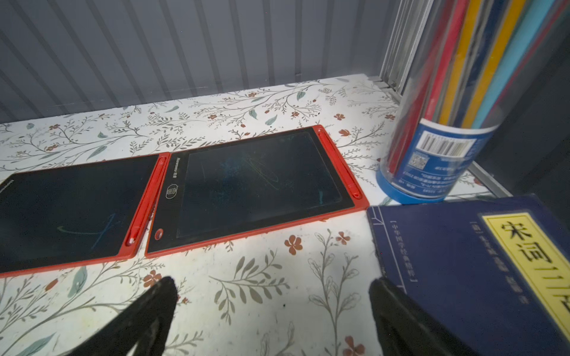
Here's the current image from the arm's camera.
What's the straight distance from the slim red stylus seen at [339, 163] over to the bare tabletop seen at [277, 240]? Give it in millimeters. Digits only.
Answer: 116
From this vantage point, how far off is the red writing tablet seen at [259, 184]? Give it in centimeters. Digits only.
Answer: 22.3
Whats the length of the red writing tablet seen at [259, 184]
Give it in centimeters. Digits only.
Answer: 21.5
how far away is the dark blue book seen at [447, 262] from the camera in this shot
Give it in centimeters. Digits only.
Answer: 15.0
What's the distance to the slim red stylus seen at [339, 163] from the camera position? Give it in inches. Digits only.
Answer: 9.4
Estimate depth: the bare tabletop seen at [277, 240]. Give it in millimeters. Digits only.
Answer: 183
